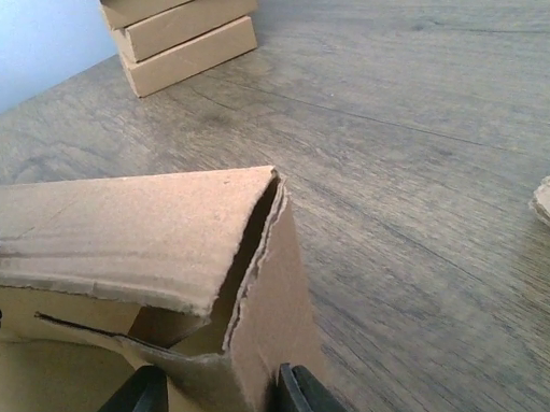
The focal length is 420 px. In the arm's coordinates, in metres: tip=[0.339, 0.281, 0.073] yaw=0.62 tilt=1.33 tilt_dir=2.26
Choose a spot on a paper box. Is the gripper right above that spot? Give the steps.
Paper box: pixel (231, 40)
Where the gripper would land: (221, 390)
Offset right in the picture ≈ 0.005 m
Offset up in the picture ≈ 0.402 m
Picture right, in the arm's axes = (cos(yaw), sin(yaw)) = (cos(0.62), sin(0.62)) = (0.814, 0.581)
Picture up, in the arm's axes = (-sin(yaw), cos(yaw)) = (-0.581, 0.814)
Move = offset right × picture right + offset up × picture up = 0.005 × (0.814, 0.581) + 0.402 × (-0.581, 0.814) = (-0.229, 0.330) m
Target = tip + move = (0.339, 0.281) + (-0.229, 0.330) = (0.110, 0.611) m
Length of the move = √((-0.229)² + 0.330²) = 0.402 m
Lined up (within 0.02 m)? 0.402 ≥ 0.02, so no
